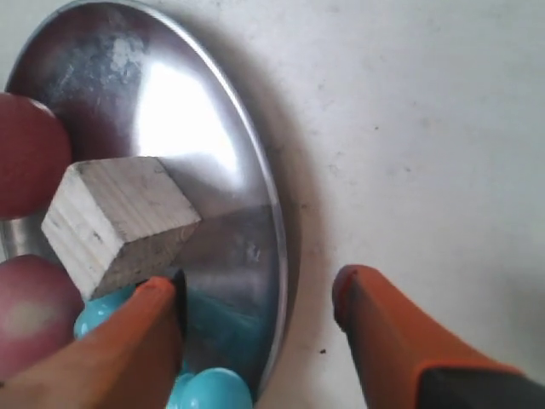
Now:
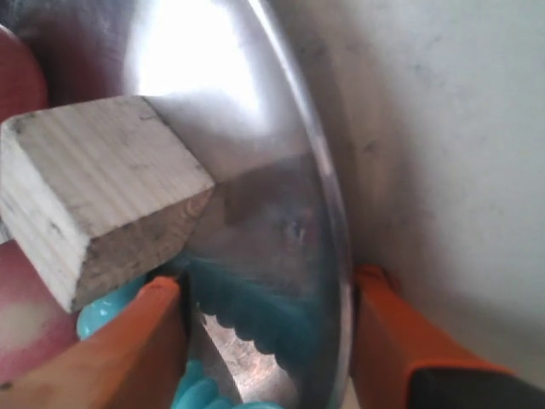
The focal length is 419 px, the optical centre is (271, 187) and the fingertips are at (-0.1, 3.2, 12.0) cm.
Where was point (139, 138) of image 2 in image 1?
[153, 184]
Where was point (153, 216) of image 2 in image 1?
[161, 235]
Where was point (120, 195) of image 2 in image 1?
[142, 219]
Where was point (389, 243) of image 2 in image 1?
[311, 264]
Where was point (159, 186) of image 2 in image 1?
[166, 216]
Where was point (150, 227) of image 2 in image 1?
[156, 243]
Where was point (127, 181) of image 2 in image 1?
[146, 211]
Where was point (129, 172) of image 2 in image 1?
[148, 206]
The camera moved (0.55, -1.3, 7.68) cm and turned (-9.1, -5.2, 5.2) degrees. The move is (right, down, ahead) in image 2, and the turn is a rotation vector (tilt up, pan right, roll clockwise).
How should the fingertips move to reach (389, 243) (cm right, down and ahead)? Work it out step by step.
Match in image 1: (311, 264)
Lens distortion: small
Without the rotation = (311, 264) rotated by (9.1, 5.2, -5.2) degrees = (353, 192)
Shift in y = 192 − 243 = -51 px
Pixels from centre = 192 − 187 = 5 px
Depth = (focal length × move down − pixels from centre × move ahead) ÷ shift = (419 × (-1.3) − 5 × 7.68) ÷ (-51) = (-544.7 − 38.4) ÷ (-51) = -583.1 ÷ (-51) = 11.4 cm
Right of the camera = (x − centre x) × depth ÷ focal length = (389 − 271) × 11.4 ÷ 419 = 3.2 cm
Down from the camera = (y − centre y) × depth ÷ focal length = (243 − 187) × 11.4 ÷ 419 = 1.5 cm
Offset = (right, down, depth) − fingertips = (3.2, 1.5, 11.4) − (-0.1, 3.2, 12.0) = (3.3, -1.7, -0.6) cm
Between the fingers? no
